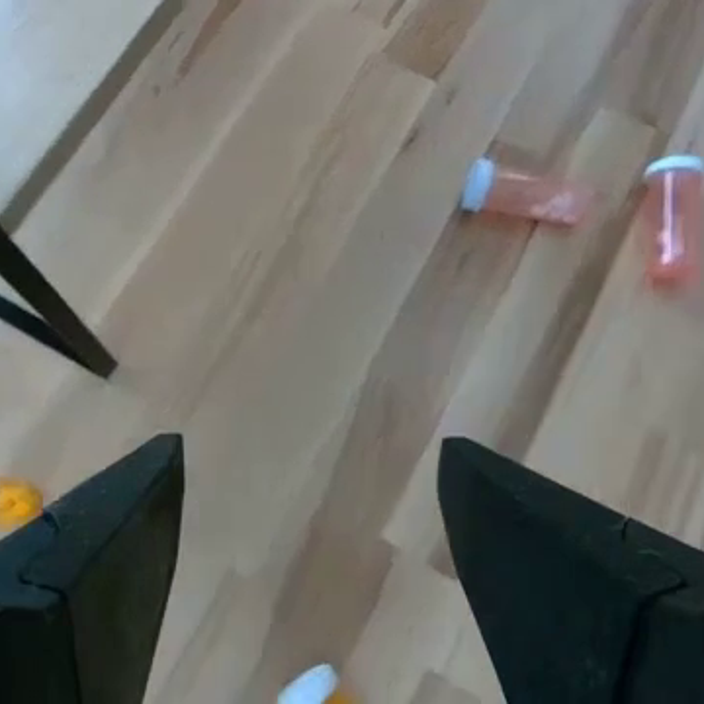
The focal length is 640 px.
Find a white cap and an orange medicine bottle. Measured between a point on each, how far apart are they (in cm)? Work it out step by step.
White cap: at (482, 175), depth: about 33.2 cm
Orange medicine bottle: at (673, 208), depth: about 32.8 cm
Difference across the image: about 10.1 cm
Depth difference = 33.2 - 32.8 = 0.4 cm
Distance = sqrt(difference across the image^2 + depth difference^2) = sqrt(10.1^2 + 0.4^2) = 10.1 cm
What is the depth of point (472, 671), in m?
0.28
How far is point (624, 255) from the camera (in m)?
0.34
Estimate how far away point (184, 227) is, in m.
0.35
